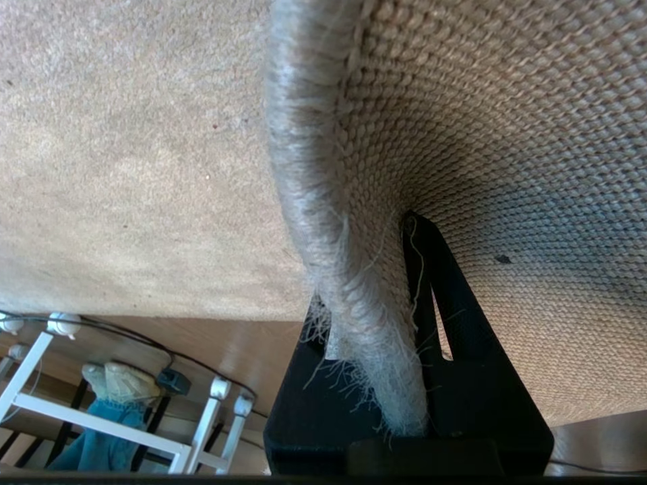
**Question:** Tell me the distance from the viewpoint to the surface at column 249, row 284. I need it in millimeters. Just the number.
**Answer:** 491

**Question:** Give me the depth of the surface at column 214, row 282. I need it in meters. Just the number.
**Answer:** 0.509

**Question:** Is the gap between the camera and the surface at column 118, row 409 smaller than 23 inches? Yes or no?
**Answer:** No.

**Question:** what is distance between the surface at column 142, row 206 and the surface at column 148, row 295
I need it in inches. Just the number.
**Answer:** 10.0

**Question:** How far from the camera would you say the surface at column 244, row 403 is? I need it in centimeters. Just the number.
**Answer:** 110.1

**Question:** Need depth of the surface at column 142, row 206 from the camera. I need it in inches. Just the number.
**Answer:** 15.6

